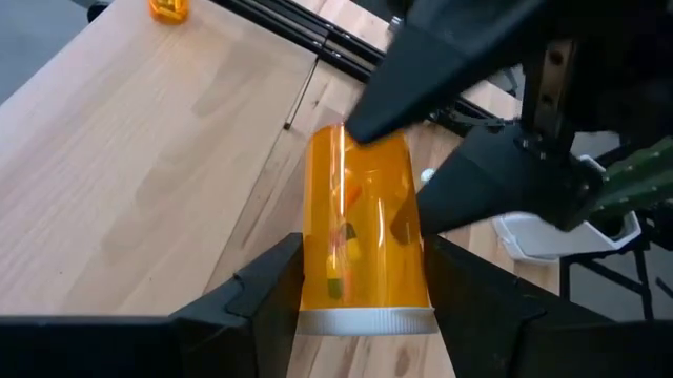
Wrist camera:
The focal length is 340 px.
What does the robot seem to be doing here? It seems to be handling or passing a pill bottle between two grippers.
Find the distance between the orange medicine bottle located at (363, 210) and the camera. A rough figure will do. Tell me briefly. About 4 inches from the camera.
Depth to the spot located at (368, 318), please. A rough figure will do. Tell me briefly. Looks like 4 inches.
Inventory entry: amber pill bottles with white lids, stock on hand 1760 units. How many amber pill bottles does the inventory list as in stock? The inventory lists 1760 units in stock.
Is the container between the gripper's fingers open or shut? Shut
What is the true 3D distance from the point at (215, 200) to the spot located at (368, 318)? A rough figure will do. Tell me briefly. Estimated: 9 inches.
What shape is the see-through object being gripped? It is roughly a cylinder.
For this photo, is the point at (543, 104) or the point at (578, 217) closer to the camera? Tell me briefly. The point at (543, 104) is closest.
